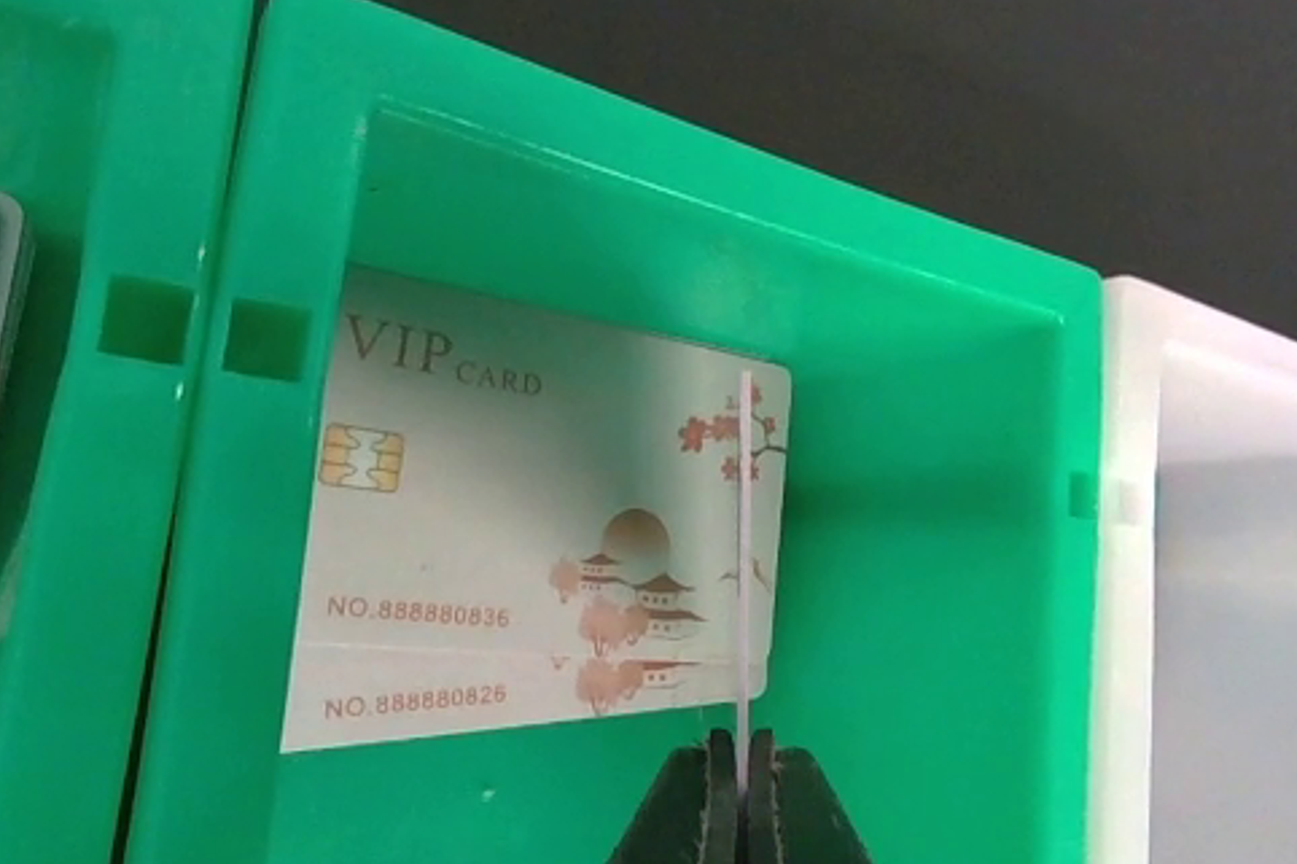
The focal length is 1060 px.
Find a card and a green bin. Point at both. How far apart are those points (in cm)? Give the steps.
Card: at (526, 523), depth ≈ 16.3 cm
Green bin: at (60, 49), depth ≈ 9.1 cm
Gap in the image plane ≈ 5.4 cm
Depth gap = 16.3 - 9.1 = 7.2 cm
Straight-line distance = sqrt(gap in the image plane^2 + depth gap^2) = sqrt(5.4^2 + 7.2^2) = 9.0 cm
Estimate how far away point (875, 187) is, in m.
0.241
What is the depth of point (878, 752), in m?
0.171
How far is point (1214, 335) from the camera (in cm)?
17.4
